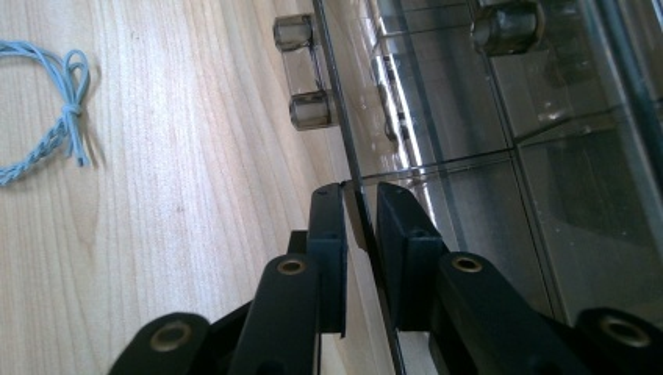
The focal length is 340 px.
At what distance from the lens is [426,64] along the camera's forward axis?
6.19 inches

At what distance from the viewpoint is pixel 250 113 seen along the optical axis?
154 millimetres

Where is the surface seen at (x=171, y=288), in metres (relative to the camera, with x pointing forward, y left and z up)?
(0.139, 0.066, -0.042)

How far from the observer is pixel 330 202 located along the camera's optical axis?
92 mm

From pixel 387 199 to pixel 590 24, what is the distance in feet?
0.178

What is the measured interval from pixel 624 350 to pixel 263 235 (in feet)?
0.397

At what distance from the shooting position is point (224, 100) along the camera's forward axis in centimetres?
15.3

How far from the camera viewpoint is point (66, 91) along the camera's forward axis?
0.138 m

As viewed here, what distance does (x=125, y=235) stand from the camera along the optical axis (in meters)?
0.140

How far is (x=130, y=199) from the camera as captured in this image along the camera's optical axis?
14.2 cm

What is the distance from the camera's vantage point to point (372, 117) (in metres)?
0.152

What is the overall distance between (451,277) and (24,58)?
189 millimetres

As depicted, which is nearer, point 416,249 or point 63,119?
point 416,249

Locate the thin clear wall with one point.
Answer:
[361,227]

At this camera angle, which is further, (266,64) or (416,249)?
(266,64)

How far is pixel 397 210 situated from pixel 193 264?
9.8cm

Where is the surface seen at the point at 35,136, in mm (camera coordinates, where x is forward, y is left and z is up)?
(142, 124, 21)
